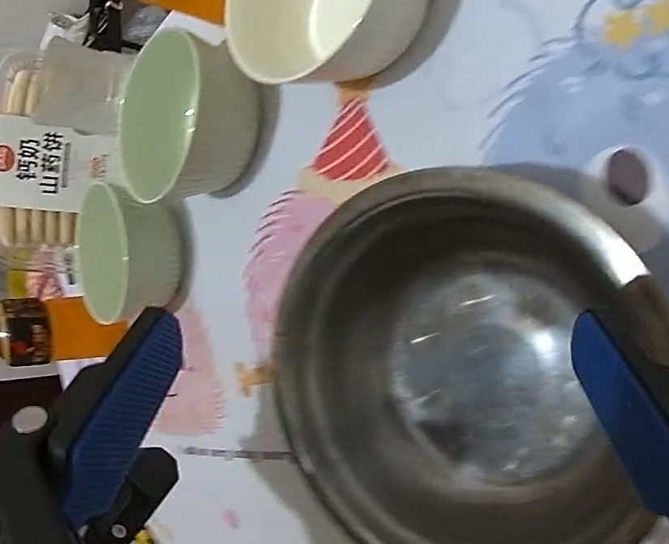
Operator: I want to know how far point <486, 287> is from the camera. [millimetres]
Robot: Approx. 226 mm
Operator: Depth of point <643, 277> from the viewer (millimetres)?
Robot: Approx. 131 mm
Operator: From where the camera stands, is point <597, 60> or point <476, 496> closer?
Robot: Point <597, 60>
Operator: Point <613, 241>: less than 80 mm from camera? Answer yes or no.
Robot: No
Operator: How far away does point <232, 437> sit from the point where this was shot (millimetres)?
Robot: Approx. 379 mm
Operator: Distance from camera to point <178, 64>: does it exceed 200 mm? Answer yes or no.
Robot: Yes
